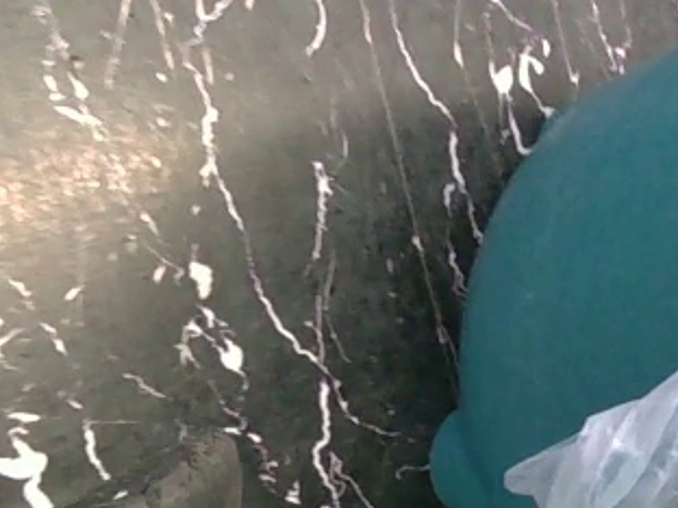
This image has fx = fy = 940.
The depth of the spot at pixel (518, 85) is 12.5 inches.
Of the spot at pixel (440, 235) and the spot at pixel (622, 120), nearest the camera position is the spot at pixel (622, 120).
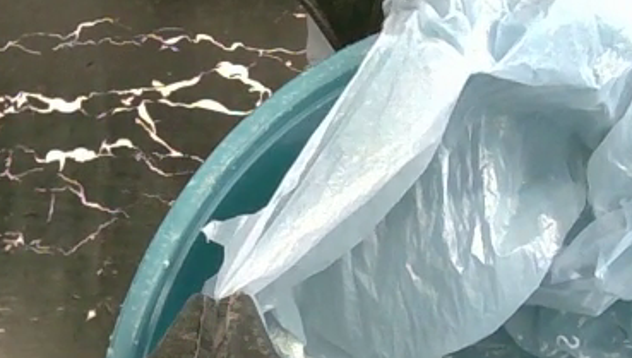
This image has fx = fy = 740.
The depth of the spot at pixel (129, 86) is 18.4 inches.
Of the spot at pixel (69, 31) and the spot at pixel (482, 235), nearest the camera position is the spot at pixel (482, 235).
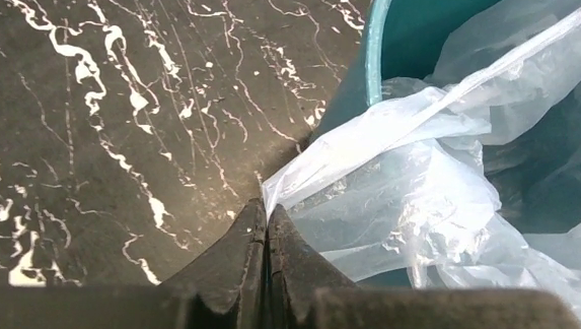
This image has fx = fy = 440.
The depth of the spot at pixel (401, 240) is 5.6 inches.
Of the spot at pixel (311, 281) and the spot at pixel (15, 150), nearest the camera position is the spot at pixel (311, 281).
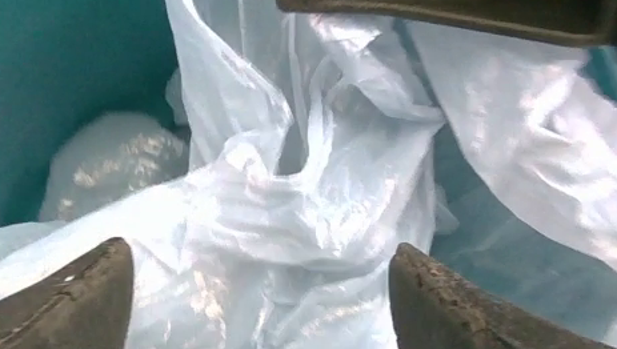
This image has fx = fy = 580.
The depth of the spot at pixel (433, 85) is 6.2 inches.
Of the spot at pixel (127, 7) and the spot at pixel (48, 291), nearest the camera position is the spot at pixel (48, 291).
